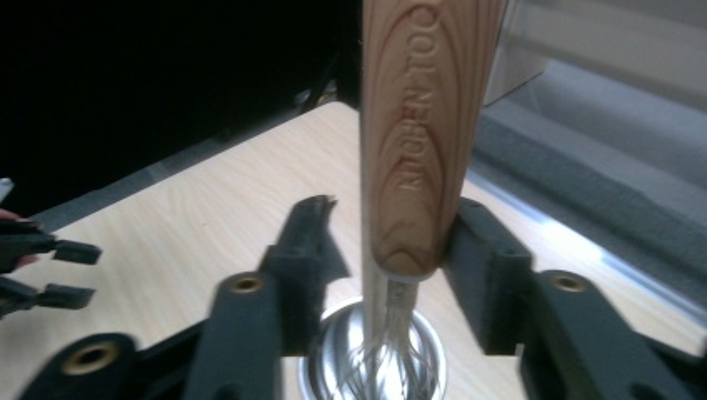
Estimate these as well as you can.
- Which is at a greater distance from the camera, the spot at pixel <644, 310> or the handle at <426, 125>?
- The spot at pixel <644, 310>
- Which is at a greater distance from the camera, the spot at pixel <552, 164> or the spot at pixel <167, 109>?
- The spot at pixel <552, 164>
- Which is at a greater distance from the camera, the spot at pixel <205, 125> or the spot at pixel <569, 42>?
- The spot at pixel <569, 42>
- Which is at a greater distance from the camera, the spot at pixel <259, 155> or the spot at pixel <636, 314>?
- The spot at pixel <259, 155>
